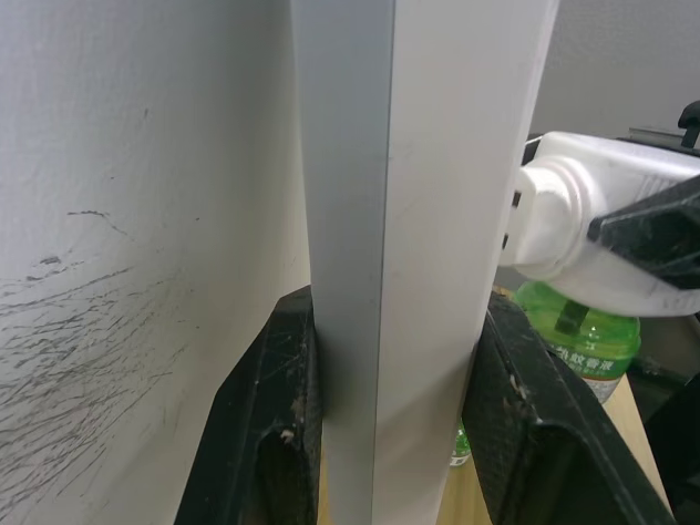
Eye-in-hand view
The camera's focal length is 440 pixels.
how far is it point (95, 224) to point (498, 243)
Report lengths in meters. Reply in plain English.
The segment joining point (95, 224) and point (498, 243) has a length of 0.072m.
how far is it point (361, 452) to point (316, 116)
Report lengths in meters. Reply in plain English.
The segment joining point (361, 452) and point (316, 116) has a length of 0.063m.
how far is it point (382, 465) to point (150, 140)
Report lengths in meters. Reply in plain English.
The segment joining point (382, 465) and point (150, 140) has a length of 0.080m.
